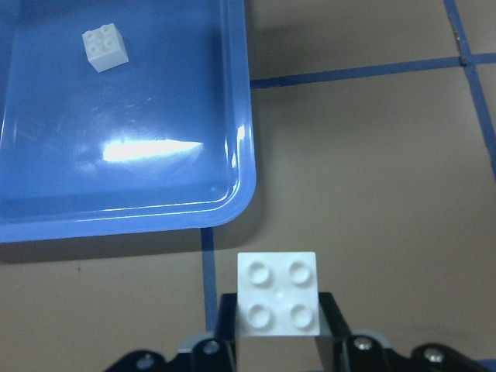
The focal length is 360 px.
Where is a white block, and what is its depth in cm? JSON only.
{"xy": [277, 290], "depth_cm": 14.2}
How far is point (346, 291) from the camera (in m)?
0.273
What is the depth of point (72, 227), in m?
0.277
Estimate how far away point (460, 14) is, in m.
0.324
